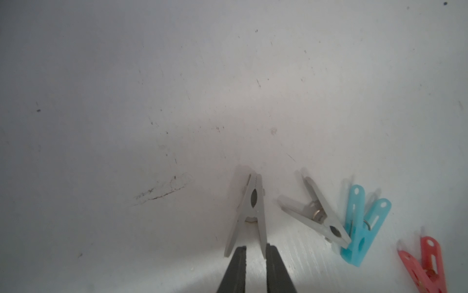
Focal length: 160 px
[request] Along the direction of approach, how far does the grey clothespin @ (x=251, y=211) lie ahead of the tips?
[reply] 1.2 inches
